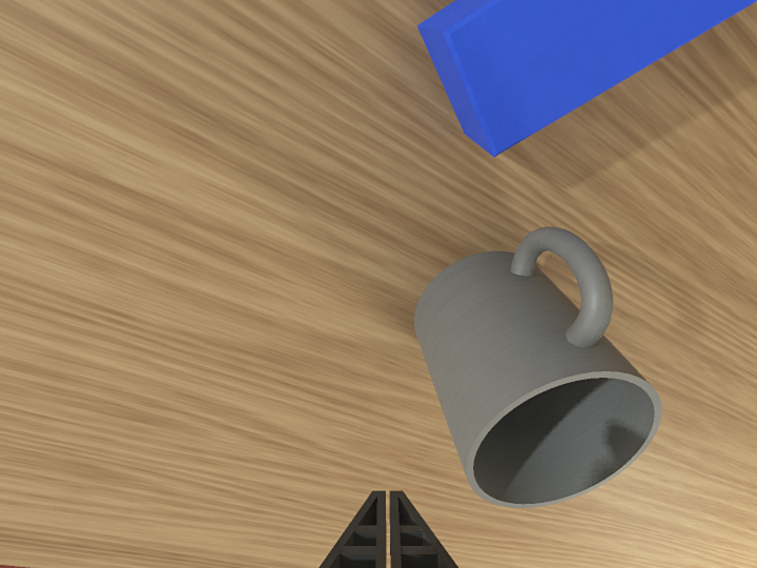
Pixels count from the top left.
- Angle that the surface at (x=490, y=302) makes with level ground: 89°
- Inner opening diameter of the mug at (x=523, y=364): 0.070 m
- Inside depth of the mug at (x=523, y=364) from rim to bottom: 0.083 m
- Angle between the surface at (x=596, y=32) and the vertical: 90°
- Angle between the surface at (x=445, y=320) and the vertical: 1°
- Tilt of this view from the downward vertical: 34°
